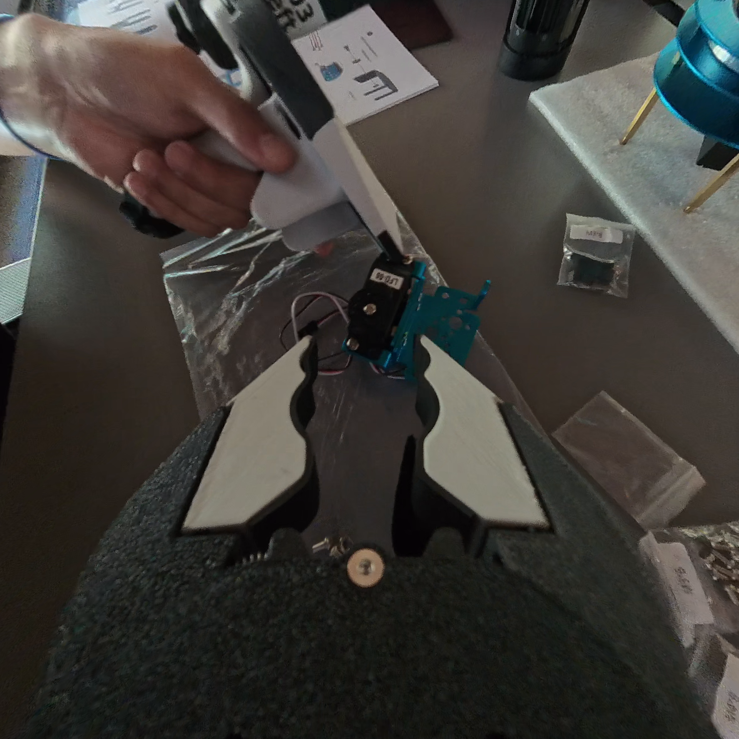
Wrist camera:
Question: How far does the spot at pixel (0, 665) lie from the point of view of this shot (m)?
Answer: 0.154 m

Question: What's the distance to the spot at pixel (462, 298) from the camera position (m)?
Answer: 0.167 m

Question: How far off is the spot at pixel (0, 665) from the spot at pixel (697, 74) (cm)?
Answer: 46.1 cm

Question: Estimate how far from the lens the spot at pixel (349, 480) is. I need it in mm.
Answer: 168 mm

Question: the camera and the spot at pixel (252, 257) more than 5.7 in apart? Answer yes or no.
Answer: Yes

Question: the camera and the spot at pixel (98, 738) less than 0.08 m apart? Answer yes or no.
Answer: Yes

